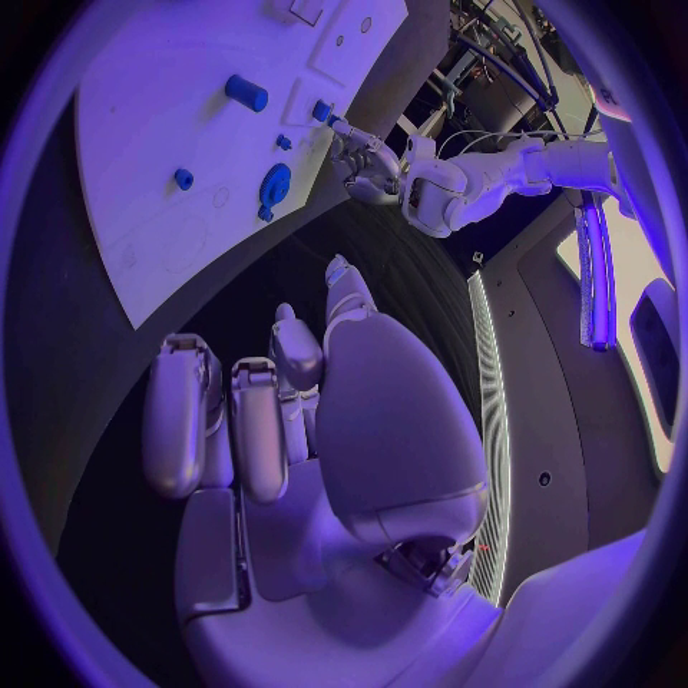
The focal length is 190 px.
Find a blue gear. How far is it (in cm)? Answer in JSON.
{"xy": [275, 185], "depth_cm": 24.2}
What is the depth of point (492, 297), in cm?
203.1
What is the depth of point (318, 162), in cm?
32.4
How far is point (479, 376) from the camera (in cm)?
152.5
